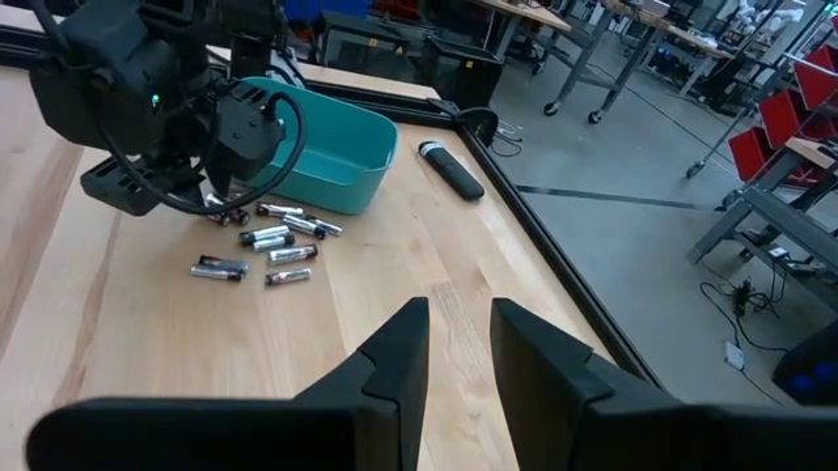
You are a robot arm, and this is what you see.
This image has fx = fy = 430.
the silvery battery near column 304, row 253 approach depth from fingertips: 30.6 centimetres
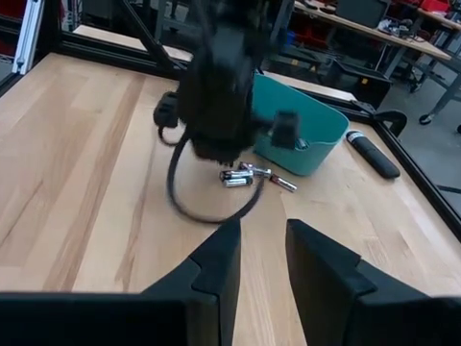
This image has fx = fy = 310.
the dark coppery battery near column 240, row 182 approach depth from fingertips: 31.6 centimetres
